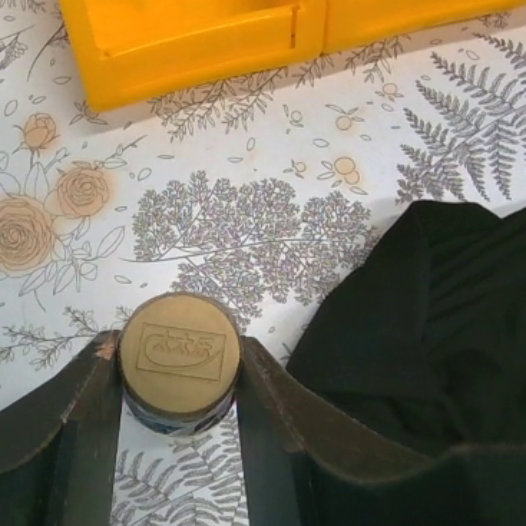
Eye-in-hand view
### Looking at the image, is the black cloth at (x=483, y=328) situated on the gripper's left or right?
I'd say right.

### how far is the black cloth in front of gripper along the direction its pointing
Roughly 0.076 meters.

